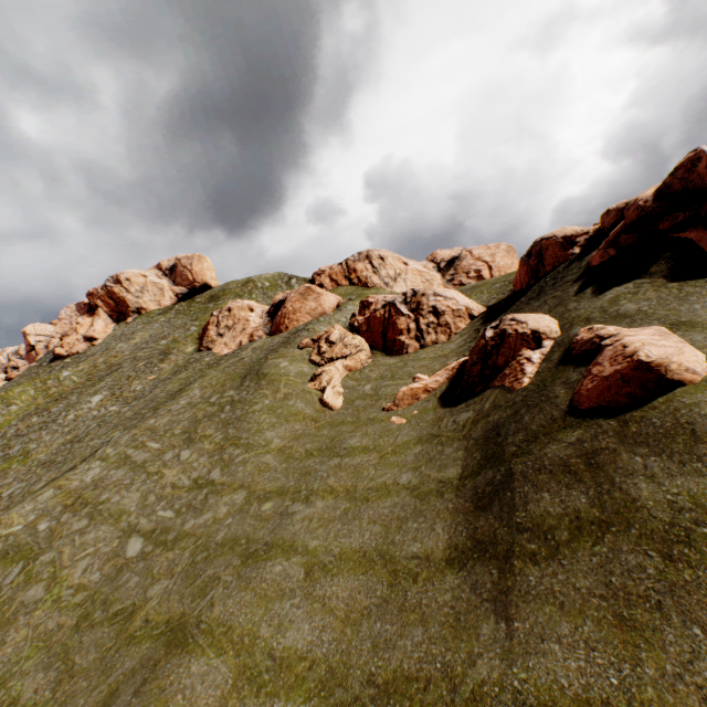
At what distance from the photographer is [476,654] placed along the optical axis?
686cm

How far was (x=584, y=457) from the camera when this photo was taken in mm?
9000

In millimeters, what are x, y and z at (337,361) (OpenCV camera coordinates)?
(-1301, 673, 28719)

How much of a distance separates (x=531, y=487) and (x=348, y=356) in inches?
846

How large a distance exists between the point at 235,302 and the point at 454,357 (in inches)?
1484

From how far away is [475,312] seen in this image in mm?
32000

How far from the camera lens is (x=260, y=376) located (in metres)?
29.5

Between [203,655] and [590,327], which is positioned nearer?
[203,655]

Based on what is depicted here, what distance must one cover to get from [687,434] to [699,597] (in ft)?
11.5

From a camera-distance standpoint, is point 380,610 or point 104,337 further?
point 104,337

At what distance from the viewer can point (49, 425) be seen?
38.4 meters

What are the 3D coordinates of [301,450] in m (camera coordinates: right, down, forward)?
(-2.98, 5.48, 20.05)

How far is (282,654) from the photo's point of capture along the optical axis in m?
8.88

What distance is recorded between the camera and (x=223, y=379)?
106 feet

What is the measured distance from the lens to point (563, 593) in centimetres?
691

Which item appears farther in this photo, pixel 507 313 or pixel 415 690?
pixel 507 313

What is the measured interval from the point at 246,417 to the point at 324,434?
6.70m

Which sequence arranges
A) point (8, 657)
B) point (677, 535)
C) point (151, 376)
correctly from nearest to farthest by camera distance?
1. point (677, 535)
2. point (8, 657)
3. point (151, 376)

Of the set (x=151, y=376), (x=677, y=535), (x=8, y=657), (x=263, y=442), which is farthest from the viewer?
(x=151, y=376)

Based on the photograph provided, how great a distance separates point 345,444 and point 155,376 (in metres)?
35.8

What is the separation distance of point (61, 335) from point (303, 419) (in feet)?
258

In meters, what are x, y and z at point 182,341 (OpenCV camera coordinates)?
(-25.94, -1.76, 53.72)

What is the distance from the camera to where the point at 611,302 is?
14461 mm
